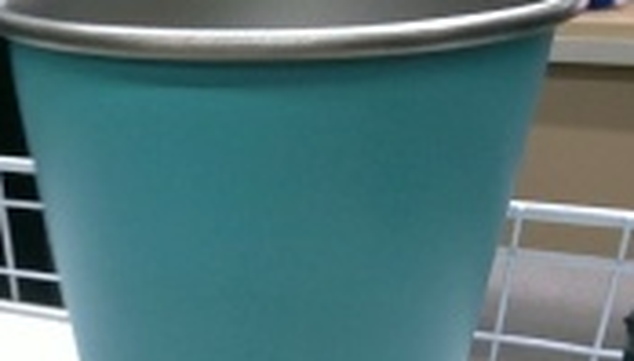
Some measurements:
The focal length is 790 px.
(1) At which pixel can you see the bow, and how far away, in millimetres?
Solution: not found
(2) The point at <617, 235> — depth (millimetres)?
Solution: 1482
(3) Where along the depth axis is the point at <318, 144>, counting from the camera (millimetres)?
Solution: 93
